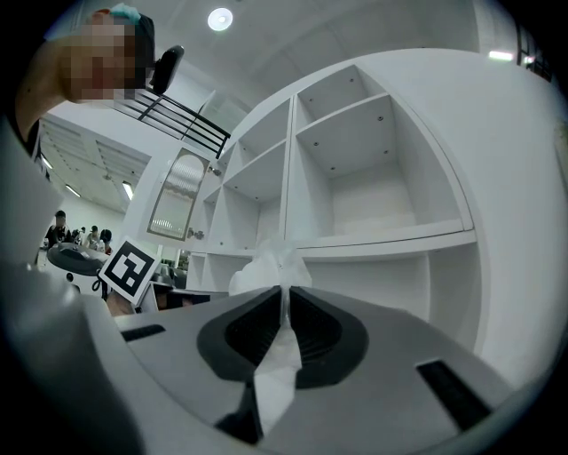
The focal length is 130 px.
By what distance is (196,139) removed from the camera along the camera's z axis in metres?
2.158

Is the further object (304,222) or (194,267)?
(194,267)

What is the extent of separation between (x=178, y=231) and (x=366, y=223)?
3.023ft

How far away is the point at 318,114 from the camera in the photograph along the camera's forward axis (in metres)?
0.512

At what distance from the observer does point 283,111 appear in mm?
534

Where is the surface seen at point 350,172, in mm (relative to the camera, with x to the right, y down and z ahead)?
(241, -196, 457)

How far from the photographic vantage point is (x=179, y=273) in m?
0.979

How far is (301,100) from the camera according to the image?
0.451 metres

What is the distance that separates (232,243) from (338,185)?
0.533 meters

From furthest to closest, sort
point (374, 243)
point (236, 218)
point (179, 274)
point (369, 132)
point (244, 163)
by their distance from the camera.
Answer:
1. point (179, 274)
2. point (244, 163)
3. point (236, 218)
4. point (369, 132)
5. point (374, 243)

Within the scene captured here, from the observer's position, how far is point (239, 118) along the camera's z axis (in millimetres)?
3010

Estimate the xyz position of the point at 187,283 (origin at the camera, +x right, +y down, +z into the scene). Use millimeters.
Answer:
(-574, 344, 648)

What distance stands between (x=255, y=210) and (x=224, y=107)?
3924 millimetres

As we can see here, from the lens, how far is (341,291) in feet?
1.283

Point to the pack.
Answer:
(267, 271)

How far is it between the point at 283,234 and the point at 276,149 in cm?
29.0

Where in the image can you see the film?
(282,342)

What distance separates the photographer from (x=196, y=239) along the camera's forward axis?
2.422 ft

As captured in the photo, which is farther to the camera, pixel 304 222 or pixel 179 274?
pixel 179 274
